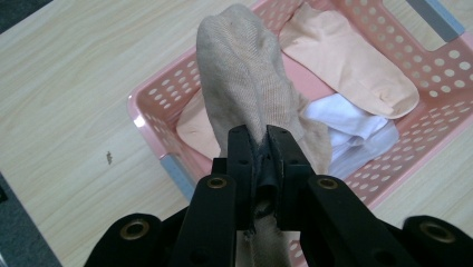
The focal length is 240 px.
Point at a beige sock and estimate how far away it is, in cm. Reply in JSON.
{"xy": [320, 41], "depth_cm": 30.7}
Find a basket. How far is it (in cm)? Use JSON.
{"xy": [437, 69], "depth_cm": 26.2}
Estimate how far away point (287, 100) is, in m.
0.130
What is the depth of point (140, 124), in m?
0.212
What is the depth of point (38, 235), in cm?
87.5
